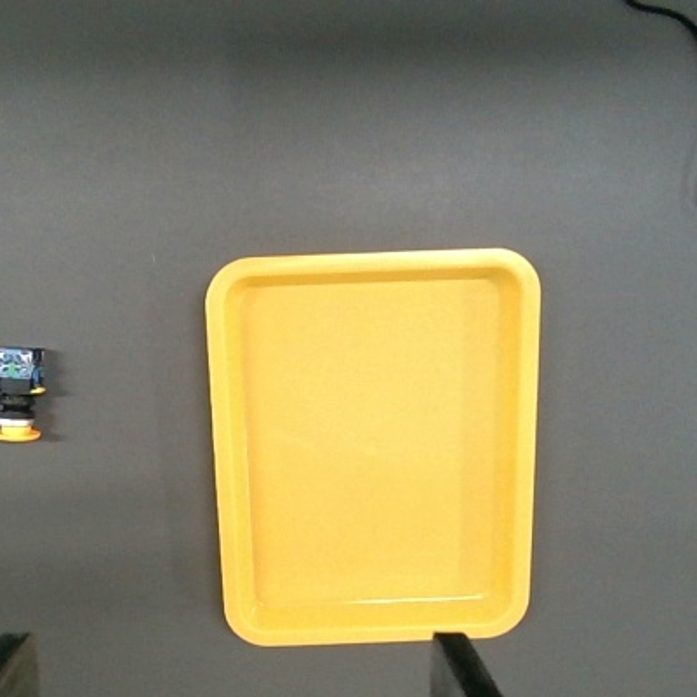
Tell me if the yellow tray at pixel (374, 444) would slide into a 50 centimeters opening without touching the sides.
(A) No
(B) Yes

B

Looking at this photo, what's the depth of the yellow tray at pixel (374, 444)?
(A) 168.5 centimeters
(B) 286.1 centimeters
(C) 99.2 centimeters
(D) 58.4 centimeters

D

